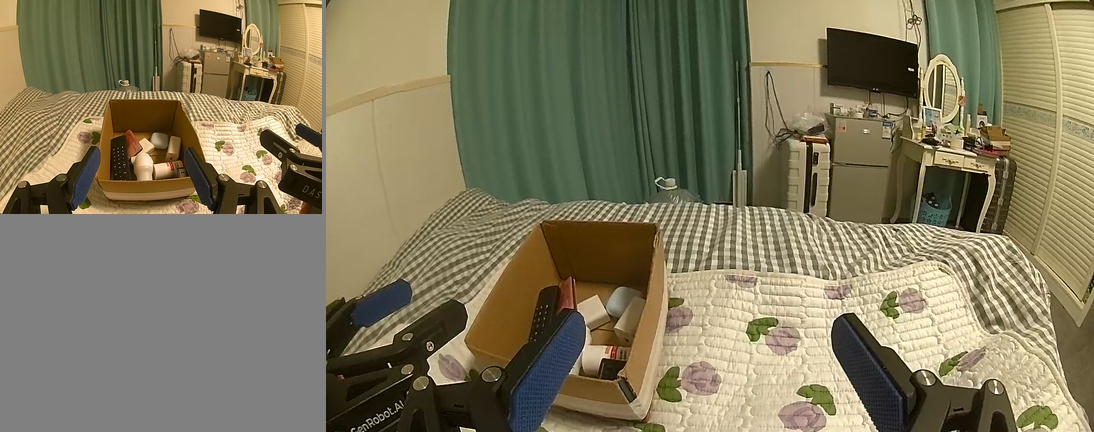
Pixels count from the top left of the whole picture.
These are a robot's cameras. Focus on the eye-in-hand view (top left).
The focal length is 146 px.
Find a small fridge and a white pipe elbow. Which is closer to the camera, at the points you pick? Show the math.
Small fridge: at (215, 72), depth ≈ 171.9 cm
White pipe elbow: at (142, 165), depth ≈ 28.5 cm
Compare the depths: 28.5 < 171.9
Closer to the camera: white pipe elbow
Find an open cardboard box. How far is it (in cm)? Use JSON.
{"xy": [147, 185], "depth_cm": 20.6}
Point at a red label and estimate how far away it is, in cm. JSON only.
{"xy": [167, 168], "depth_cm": 28.9}
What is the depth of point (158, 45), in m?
2.032
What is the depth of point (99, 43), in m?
1.985
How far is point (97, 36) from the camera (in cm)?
185.1
